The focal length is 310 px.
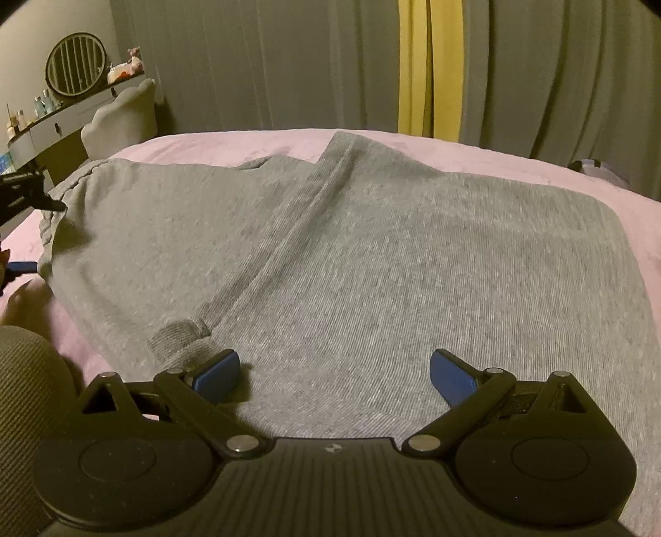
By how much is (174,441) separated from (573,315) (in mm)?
206

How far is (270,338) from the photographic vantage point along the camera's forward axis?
173mm

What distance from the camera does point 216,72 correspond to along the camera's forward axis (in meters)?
1.08

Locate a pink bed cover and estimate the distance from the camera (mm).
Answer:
(256, 143), 429 mm

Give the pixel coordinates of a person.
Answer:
(25, 372)

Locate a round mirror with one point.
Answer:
(77, 64)

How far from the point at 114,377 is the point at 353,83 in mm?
1181

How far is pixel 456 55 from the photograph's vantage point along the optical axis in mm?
753

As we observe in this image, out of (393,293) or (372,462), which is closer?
(372,462)

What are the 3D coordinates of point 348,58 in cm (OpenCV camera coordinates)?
(3.2, -82.3, 88.7)

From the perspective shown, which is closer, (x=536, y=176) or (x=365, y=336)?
(x=365, y=336)

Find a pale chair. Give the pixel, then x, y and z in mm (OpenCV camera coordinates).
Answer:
(120,120), at (-1014, -776, 1004)

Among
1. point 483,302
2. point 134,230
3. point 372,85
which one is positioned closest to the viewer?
point 483,302

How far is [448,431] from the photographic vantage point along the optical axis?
6.3cm

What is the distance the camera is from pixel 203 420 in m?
0.07

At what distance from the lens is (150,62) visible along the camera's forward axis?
3.625 feet

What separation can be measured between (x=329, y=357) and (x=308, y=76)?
46.90 inches

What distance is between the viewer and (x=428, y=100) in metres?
0.91

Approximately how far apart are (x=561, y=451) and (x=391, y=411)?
9.7 cm

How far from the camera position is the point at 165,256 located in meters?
0.24

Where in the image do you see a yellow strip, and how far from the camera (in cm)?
[430, 66], 82.5 cm

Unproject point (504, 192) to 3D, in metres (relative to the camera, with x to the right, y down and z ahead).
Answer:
(0.125, -0.073, 0.204)
